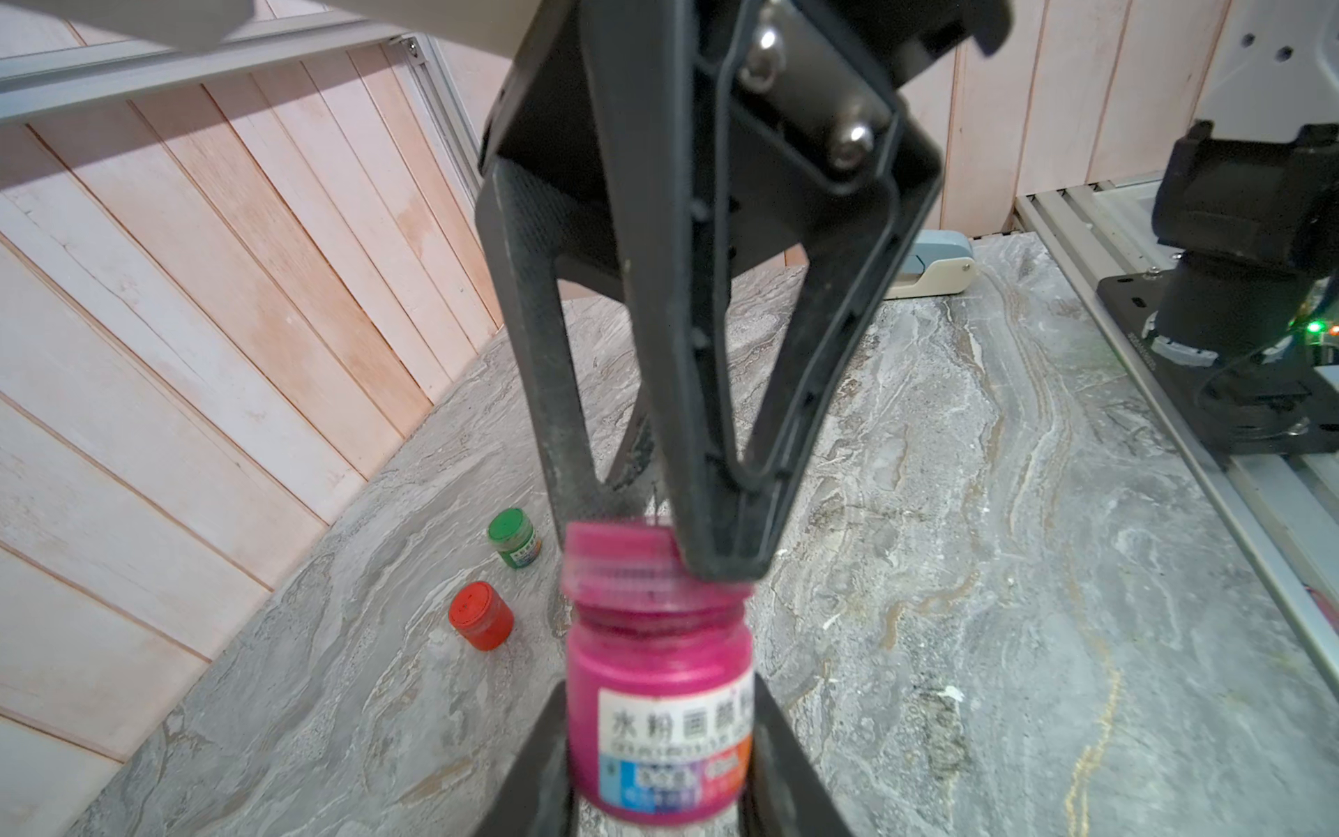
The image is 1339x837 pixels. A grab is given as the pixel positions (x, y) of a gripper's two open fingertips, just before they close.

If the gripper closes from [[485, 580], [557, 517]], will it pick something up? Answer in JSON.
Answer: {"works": true}

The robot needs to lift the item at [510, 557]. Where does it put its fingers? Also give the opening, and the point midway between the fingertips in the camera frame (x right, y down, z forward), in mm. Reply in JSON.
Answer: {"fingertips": [[492, 568], [547, 522]], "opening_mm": 54, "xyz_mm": [-113, 90, 384]}

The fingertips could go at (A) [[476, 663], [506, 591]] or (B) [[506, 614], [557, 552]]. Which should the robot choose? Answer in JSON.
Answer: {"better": "A", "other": "finger_hits_object"}

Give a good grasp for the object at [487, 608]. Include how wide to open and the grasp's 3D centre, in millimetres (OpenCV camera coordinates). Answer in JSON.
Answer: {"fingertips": [[459, 658], [518, 593]], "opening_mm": 54, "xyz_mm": [-120, 132, 337]}

